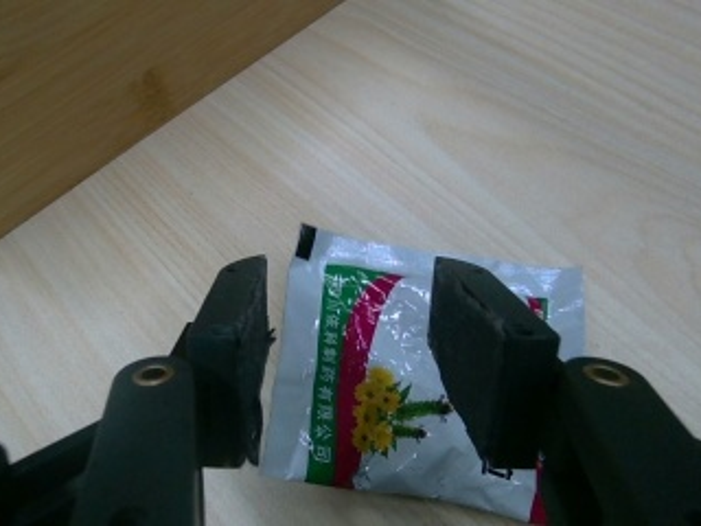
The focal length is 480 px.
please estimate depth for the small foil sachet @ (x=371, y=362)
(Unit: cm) approximately 12.7 cm
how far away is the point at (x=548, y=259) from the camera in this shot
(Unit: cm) approximately 15.1 cm
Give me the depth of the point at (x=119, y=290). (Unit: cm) approximately 14.7 cm
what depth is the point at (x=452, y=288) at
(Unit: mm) approximately 91 mm
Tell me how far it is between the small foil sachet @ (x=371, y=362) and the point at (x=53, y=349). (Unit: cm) approximately 9.7 cm
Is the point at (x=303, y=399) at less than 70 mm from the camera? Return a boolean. false
